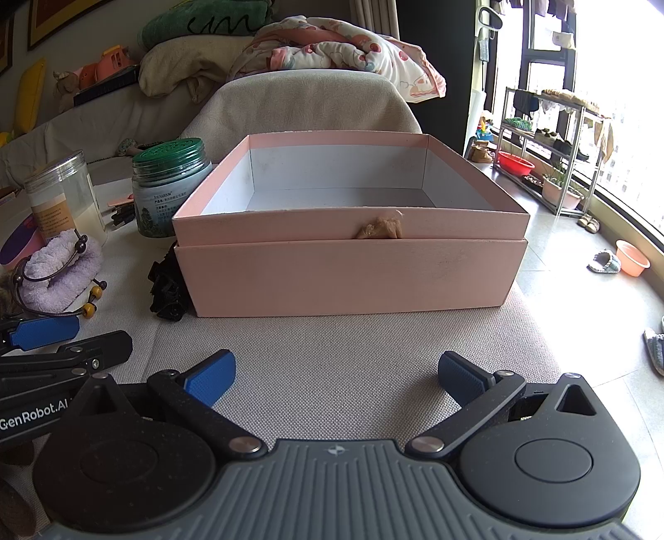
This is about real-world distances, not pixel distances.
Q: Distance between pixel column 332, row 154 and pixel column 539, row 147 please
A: Pixel column 332, row 154 and pixel column 539, row 147 are 265.8 cm apart.
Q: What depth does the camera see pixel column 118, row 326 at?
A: By my estimate, pixel column 118, row 326 is 16.7 cm from the camera.
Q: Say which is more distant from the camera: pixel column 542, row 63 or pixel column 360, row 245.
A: Of pixel column 542, row 63 and pixel column 360, row 245, the one farther from the camera is pixel column 542, row 63.
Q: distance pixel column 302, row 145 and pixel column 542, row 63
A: The segment joining pixel column 302, row 145 and pixel column 542, row 63 has a length of 302.5 cm.
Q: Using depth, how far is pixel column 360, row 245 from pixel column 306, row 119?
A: Between pixel column 360, row 245 and pixel column 306, row 119, the distance is 30.2 cm.
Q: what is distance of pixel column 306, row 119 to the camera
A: The distance between the lens and pixel column 306, row 119 is 37.4 cm.
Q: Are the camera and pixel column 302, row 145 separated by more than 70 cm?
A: No
